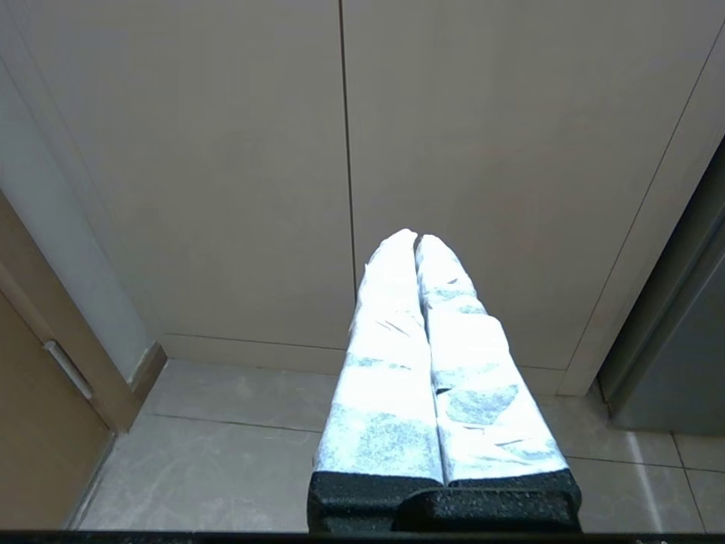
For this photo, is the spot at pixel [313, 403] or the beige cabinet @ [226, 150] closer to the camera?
the beige cabinet @ [226, 150]
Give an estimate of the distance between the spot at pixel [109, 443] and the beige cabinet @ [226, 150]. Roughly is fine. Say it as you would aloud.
seventy-four centimetres
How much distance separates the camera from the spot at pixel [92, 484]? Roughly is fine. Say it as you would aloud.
one hundred five centimetres
